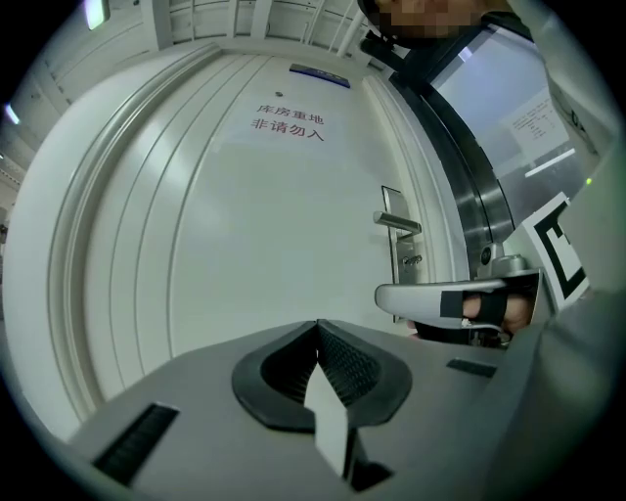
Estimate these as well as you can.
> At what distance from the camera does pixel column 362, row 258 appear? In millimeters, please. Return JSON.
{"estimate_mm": 290}
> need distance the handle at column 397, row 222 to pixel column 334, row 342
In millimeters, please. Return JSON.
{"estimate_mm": 246}
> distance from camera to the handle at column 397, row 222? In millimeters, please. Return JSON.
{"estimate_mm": 251}
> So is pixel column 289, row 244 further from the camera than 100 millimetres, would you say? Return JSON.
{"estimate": true}
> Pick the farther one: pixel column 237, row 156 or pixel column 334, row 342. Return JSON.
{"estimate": "pixel column 237, row 156"}
